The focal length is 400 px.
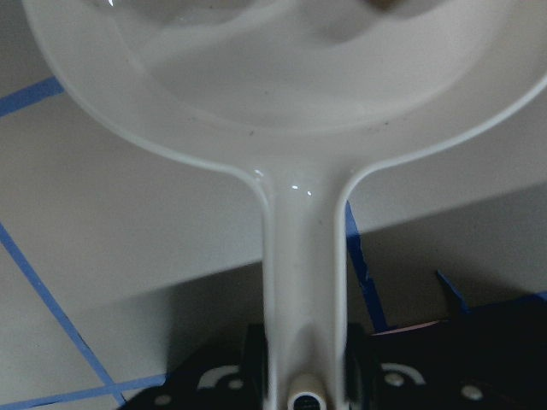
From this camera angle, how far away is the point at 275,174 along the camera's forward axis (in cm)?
14.3

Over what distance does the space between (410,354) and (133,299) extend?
0.658ft

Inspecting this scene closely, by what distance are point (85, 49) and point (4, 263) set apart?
0.666ft

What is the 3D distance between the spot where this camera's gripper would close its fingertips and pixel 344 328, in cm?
2.8

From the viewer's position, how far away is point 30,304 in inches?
12.19

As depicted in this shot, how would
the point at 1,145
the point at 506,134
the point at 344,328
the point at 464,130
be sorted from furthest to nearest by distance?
1. the point at 1,145
2. the point at 506,134
3. the point at 464,130
4. the point at 344,328

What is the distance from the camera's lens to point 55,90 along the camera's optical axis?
23.6 cm

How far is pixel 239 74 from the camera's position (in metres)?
0.19

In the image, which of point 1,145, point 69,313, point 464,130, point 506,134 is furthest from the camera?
point 69,313

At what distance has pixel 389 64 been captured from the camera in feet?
0.61

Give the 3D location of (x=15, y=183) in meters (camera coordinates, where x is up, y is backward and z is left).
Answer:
(0.016, -0.265, 0.174)

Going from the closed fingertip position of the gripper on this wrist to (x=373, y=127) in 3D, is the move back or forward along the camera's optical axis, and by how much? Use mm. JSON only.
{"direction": "forward", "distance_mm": 26}

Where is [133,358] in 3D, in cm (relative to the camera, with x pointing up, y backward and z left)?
(-12.5, -32.5, 11.5)

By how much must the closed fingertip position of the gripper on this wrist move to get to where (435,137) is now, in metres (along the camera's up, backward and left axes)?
(0.089, -0.018, -0.060)

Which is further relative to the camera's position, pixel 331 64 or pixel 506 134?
pixel 506 134

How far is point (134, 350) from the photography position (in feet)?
1.05

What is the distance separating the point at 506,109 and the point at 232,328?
0.754 feet

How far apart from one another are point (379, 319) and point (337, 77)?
180 millimetres

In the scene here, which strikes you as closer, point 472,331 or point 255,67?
point 255,67

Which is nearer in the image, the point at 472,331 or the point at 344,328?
the point at 344,328

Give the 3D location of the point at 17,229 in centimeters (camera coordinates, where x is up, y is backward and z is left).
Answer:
(-1.6, -28.1, 18.3)

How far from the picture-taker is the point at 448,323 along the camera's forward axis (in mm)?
273

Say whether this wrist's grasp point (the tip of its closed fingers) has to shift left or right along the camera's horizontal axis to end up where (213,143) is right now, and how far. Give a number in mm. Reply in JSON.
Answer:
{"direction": "left", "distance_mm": 40}

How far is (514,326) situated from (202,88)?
0.774 feet

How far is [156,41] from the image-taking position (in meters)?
0.19

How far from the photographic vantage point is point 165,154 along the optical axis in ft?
0.55

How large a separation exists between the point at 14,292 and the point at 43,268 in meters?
0.04
